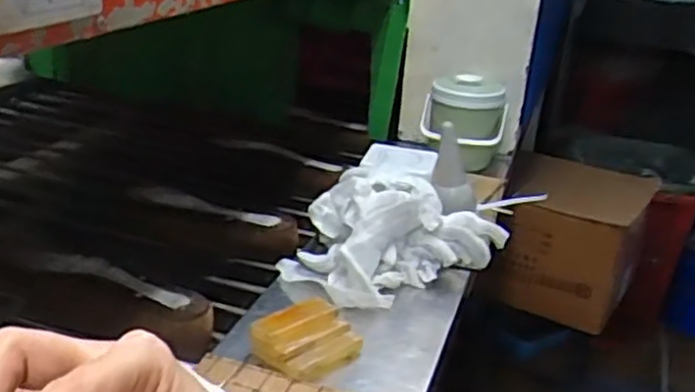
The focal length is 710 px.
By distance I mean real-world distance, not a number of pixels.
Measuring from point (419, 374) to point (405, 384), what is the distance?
23 mm

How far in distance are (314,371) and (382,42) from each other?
91.7 cm

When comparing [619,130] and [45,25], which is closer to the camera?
[45,25]

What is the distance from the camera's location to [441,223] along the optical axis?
0.97 m

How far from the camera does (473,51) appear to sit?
1582mm

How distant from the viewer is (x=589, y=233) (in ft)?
5.11

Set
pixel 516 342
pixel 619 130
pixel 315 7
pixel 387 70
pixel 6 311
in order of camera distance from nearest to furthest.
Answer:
1. pixel 6 311
2. pixel 315 7
3. pixel 387 70
4. pixel 516 342
5. pixel 619 130

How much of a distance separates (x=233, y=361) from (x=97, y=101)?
3.659 ft

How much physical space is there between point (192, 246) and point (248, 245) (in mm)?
90

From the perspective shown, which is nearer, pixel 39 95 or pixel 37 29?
pixel 37 29

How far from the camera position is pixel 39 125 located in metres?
1.58

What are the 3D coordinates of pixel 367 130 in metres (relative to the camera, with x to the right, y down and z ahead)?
(0.045, -0.146, 1.599)

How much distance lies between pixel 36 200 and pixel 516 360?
154.4 cm

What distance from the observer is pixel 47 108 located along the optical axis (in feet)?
5.63

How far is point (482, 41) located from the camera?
1586 millimetres

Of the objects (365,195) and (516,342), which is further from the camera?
(516,342)

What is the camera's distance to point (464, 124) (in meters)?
1.39

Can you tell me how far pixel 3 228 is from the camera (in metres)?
1.17

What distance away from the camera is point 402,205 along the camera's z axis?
94.8cm

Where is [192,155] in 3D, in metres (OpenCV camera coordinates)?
(-0.306, -0.080, 1.406)

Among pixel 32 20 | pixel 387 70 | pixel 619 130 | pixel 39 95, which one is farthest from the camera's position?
pixel 619 130

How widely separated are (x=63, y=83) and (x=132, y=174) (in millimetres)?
557

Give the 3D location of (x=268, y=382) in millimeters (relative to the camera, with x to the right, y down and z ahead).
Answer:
(-82, 194, 742)
